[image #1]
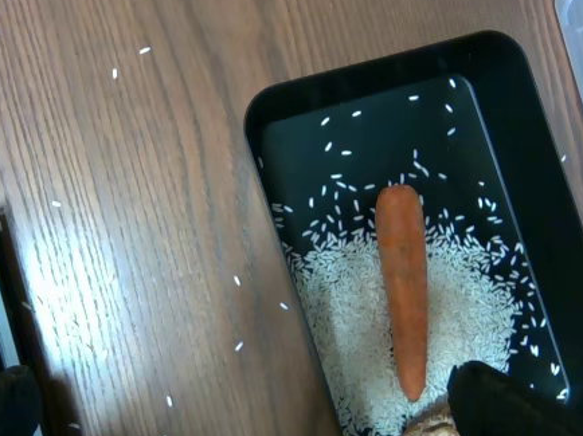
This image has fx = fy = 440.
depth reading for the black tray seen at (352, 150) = 28.7 centimetres.
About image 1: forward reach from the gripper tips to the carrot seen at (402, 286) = 15.5 centimetres.
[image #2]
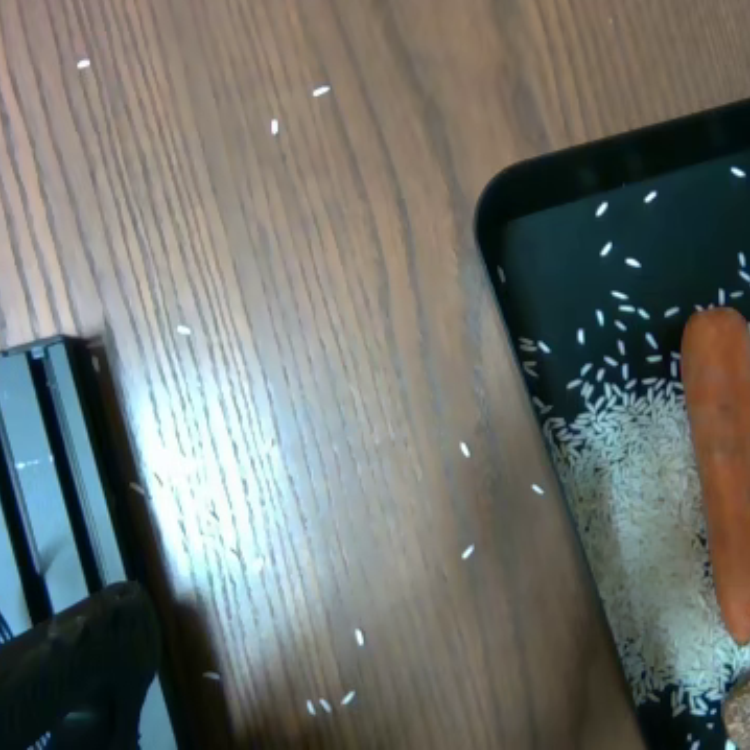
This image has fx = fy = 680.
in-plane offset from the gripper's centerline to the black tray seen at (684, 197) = 8.8 centimetres to the right, 1.3 centimetres up.
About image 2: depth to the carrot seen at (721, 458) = 25.9 centimetres.
